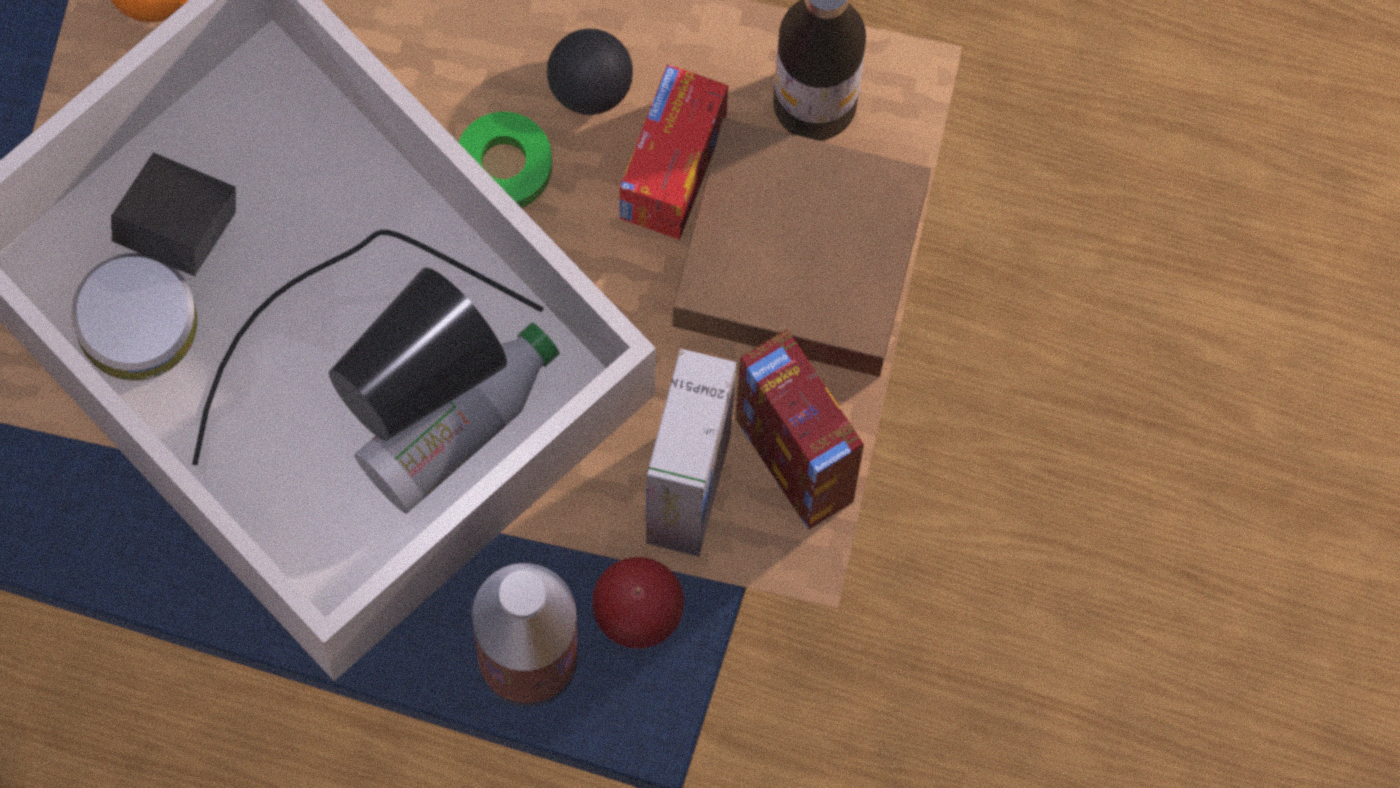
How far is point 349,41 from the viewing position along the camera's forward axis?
342.9 centimetres

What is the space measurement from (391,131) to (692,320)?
250 mm

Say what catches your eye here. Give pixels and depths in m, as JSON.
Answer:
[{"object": "can", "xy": [134, 317], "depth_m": 3.459}, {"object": "box", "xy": [673, 151], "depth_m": 3.458}]

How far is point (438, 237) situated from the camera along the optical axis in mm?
3514

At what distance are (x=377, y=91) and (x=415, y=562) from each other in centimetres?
33.9

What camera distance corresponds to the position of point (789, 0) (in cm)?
436.1

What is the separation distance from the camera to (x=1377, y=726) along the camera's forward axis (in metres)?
4.196

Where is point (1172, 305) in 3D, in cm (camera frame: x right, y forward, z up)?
(40.6, 429.2, 7.6)

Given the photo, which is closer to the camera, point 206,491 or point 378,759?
point 206,491

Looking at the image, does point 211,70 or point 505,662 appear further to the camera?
point 211,70

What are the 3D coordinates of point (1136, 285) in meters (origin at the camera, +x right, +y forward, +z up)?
(0.375, 4.296, 0.093)

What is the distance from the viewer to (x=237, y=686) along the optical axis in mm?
4191

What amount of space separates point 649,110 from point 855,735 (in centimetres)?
88.3

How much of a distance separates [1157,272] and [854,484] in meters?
0.943

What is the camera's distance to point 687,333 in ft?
11.487

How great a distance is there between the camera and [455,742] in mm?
4181

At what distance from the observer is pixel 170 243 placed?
11.312 ft

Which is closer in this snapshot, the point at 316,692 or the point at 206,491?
the point at 206,491
